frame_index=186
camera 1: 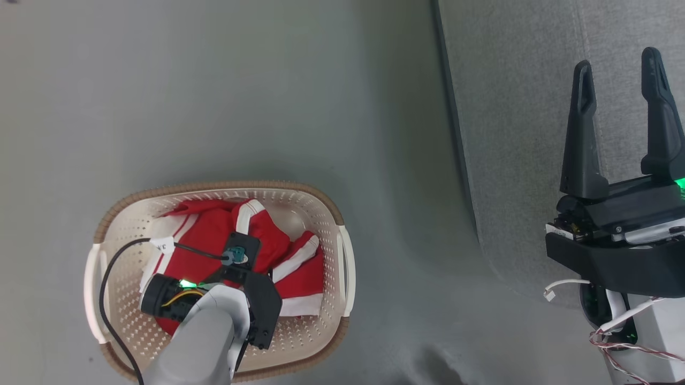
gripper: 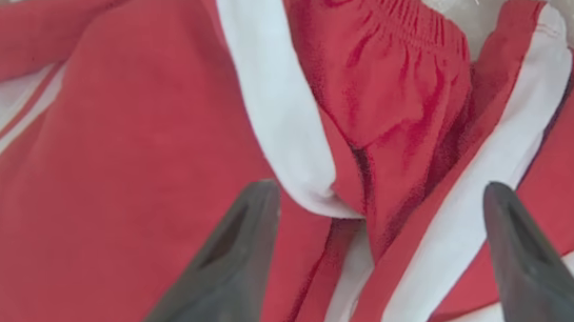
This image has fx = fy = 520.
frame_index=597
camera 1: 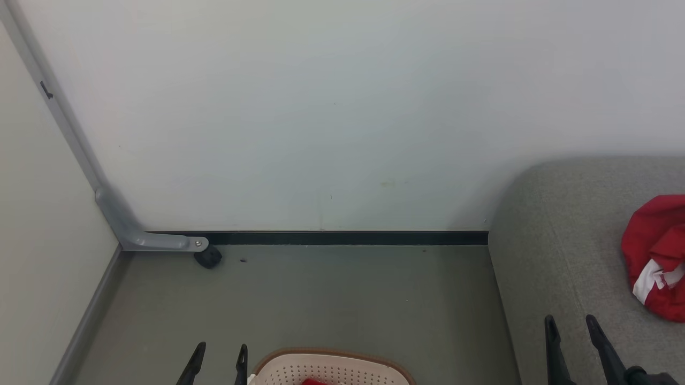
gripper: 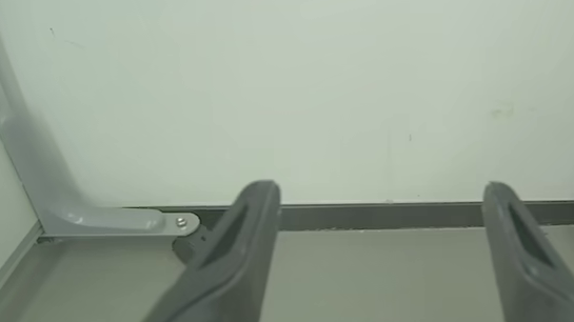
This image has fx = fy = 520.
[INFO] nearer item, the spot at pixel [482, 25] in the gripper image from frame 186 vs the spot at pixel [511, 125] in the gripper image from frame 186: the spot at pixel [511, 125] in the gripper image from frame 186
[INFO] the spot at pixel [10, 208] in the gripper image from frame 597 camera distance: 71 cm
